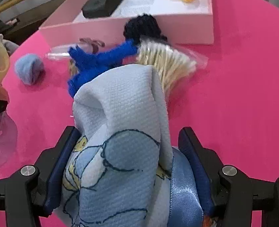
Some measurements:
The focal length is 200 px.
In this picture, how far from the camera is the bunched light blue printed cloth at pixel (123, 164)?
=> 7.6 centimetres
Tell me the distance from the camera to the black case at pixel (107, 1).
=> 34.1 centimetres
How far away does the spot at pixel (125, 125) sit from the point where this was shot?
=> 7.7 centimetres
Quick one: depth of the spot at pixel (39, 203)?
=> 6.7 centimetres
